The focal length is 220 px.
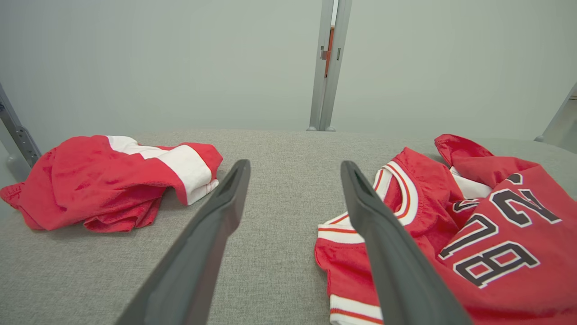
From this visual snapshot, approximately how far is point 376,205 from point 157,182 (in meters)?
0.21

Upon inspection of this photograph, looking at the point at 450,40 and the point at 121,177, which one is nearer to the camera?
the point at 121,177

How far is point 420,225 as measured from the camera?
21.8 centimetres

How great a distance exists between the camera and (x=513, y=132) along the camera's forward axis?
85.9 cm

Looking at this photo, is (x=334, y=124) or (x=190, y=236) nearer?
(x=190, y=236)

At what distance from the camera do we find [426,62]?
27.35 inches

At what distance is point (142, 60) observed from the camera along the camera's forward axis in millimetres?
633

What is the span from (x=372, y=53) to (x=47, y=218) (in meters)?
0.78

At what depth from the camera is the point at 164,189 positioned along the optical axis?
250mm

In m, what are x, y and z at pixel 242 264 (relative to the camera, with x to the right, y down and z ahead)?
(-0.042, 0.101, 0.202)

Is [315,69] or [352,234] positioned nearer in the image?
[352,234]

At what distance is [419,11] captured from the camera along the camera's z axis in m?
0.62

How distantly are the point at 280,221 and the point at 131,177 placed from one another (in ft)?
0.53

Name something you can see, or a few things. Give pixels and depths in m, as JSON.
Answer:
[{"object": "garment", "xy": [496, 216], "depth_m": 0.200}]

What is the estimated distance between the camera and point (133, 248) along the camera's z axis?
0.21 m

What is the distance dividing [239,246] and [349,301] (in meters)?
0.11

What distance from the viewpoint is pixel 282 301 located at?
0.18m

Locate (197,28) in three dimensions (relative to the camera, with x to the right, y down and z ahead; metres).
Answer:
(-0.252, -0.357, 0.605)
